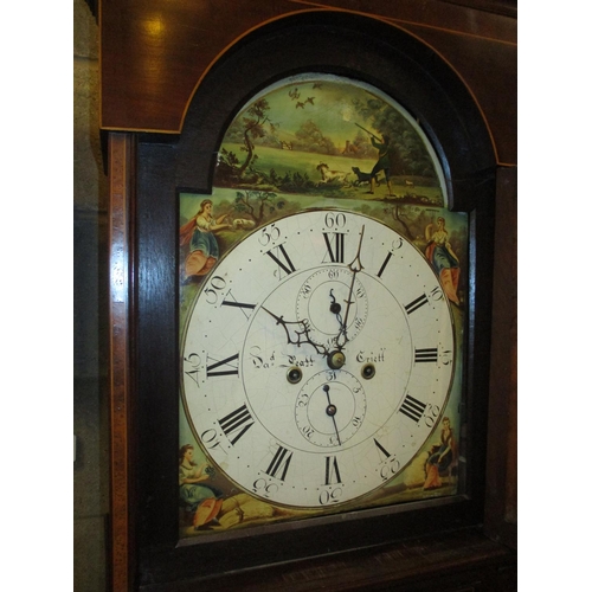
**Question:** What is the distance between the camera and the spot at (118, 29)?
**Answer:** Roughly 29.6 in

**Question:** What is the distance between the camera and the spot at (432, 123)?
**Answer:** Roughly 34.7 in

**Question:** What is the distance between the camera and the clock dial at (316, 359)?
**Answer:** Roughly 33.5 in

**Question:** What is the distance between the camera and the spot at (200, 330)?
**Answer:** Roughly 31.9 in

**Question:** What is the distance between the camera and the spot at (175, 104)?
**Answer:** Roughly 30.0 in

